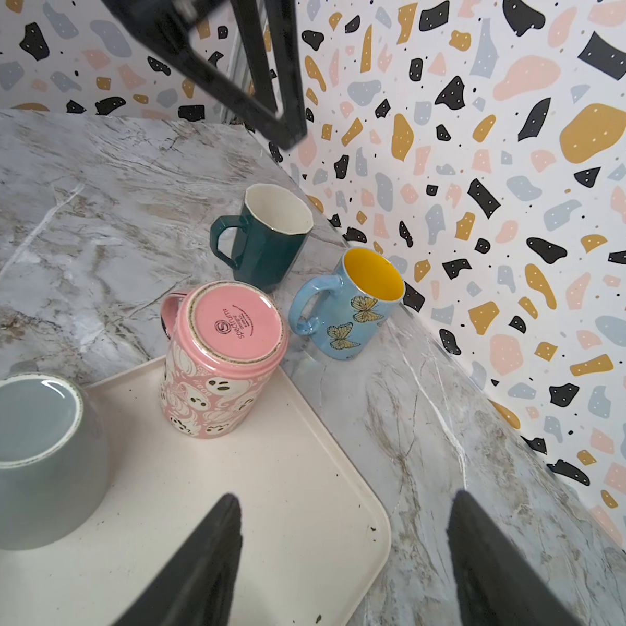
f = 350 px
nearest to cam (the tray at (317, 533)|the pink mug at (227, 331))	the pink mug
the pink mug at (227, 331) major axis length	134 millimeters
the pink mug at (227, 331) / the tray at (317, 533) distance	193 millimeters
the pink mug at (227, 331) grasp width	86 millimeters
